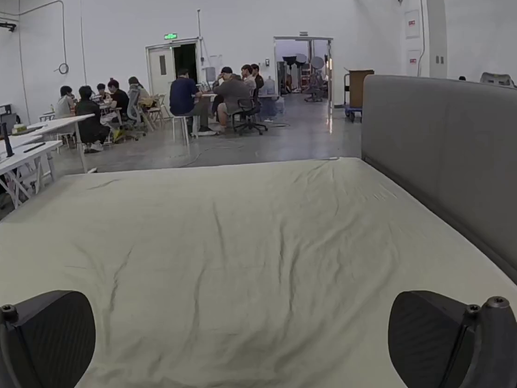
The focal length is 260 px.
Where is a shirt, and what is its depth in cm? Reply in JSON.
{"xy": [183, 89], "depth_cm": 404.8}
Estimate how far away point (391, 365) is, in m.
0.37
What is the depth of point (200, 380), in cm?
38.3
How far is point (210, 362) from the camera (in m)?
0.43
